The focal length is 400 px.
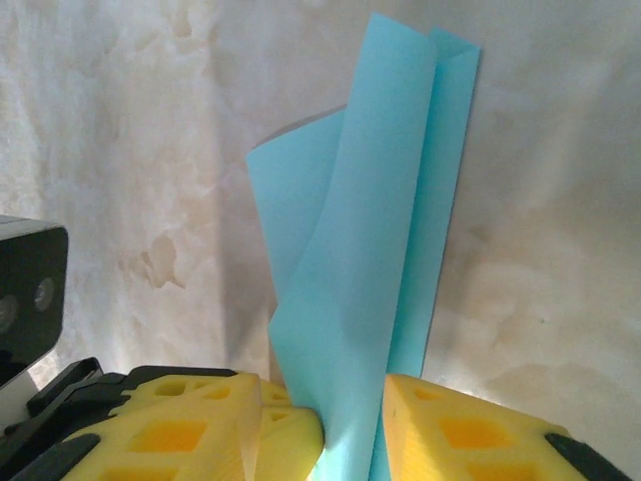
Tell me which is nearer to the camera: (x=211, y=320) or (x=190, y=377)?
(x=190, y=377)

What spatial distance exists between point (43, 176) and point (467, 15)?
0.354 m

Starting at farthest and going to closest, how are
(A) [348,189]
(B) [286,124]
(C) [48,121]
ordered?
(C) [48,121], (B) [286,124], (A) [348,189]

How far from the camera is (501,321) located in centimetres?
9.1

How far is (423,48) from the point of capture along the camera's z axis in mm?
87

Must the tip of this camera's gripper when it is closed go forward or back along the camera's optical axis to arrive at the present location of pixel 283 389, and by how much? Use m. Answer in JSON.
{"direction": "forward", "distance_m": 0.053}

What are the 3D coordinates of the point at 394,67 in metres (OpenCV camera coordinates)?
(0.016, -0.040, 0.088)

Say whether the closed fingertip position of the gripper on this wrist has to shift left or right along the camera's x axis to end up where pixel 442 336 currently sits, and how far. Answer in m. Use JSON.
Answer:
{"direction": "right", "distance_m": 0.031}

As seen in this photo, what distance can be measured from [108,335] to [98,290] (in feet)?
0.106

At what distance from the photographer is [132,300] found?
0.235m

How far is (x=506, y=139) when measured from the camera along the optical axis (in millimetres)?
85

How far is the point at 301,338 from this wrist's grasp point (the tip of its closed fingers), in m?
0.032

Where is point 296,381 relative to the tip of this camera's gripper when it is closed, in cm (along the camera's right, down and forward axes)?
(-0.9, 1.0, 3.7)

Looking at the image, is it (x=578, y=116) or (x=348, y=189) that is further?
(x=348, y=189)

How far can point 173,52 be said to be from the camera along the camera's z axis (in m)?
0.166

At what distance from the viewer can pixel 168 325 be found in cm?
20.7

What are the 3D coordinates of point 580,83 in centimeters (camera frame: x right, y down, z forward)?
(5.0, -3.1, 7.4)

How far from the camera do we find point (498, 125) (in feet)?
0.280

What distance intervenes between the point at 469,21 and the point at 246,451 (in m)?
0.102

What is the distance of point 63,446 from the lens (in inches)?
2.39

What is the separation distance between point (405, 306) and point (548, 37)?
2.67 inches

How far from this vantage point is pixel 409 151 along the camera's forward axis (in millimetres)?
92

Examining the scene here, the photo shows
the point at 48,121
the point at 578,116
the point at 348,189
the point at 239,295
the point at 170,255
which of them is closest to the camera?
the point at 578,116

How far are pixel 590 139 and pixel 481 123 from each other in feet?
0.071

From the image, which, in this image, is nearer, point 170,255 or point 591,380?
point 591,380

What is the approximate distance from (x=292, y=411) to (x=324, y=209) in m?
0.065

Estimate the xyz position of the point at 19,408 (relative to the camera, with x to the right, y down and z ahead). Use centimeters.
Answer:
(-10.7, 5.8, 13.8)
